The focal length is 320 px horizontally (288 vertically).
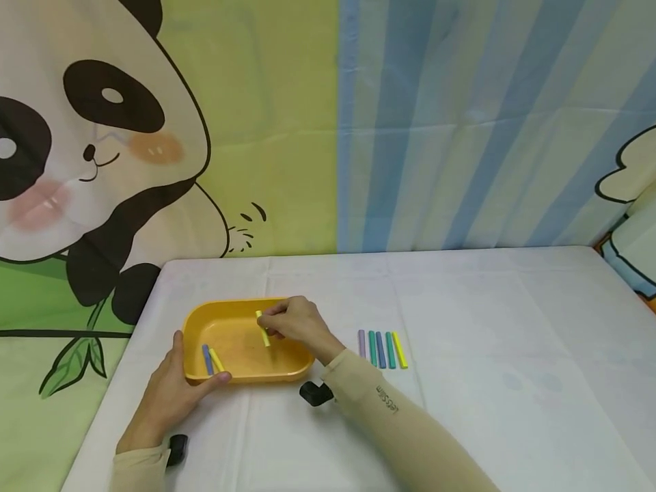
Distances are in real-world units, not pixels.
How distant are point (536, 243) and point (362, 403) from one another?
637 mm

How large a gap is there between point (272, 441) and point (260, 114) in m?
0.570

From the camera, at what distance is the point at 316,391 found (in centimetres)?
44.7

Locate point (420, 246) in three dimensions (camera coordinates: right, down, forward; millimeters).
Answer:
(219, 2, 798)

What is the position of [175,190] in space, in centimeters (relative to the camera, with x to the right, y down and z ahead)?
(-30.9, -12.5, 61.8)

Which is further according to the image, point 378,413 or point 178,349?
point 178,349

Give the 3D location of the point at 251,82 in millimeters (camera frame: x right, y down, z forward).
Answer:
(-114, -269, 466)

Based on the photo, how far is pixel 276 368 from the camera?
578mm

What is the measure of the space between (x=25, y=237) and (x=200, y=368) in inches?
14.29

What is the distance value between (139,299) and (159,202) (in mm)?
242

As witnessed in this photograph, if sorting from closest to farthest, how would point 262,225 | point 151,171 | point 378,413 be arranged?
point 378,413
point 151,171
point 262,225

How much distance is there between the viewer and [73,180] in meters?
0.478

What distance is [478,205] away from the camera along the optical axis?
0.697m

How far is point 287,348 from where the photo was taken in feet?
1.978

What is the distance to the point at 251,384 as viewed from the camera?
543mm

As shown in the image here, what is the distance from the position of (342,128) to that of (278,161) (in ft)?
0.431

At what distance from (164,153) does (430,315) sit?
610 millimetres

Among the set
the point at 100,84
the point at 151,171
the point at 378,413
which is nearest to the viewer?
the point at 378,413

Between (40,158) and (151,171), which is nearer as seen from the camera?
(40,158)

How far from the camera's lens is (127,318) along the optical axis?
0.614 meters

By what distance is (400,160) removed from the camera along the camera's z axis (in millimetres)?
581

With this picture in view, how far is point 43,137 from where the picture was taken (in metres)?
0.418

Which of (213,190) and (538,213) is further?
(538,213)
